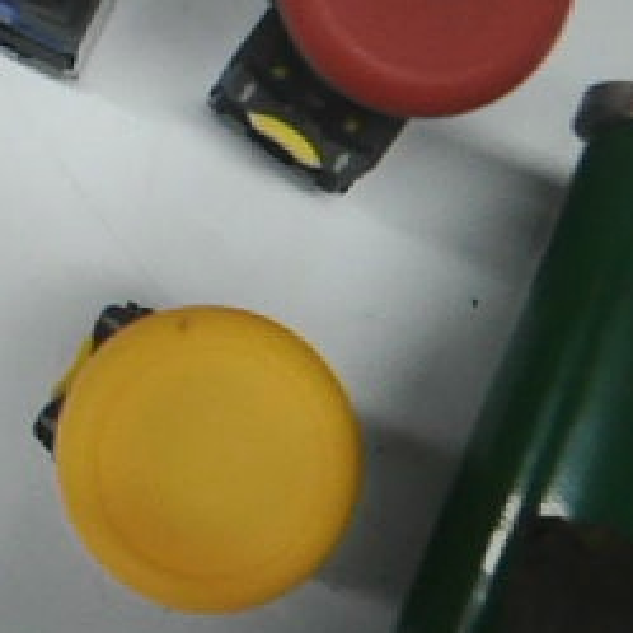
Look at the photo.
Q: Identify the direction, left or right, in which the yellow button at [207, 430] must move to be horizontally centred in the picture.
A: Right.
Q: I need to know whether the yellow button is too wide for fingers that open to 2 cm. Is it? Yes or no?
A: Yes.
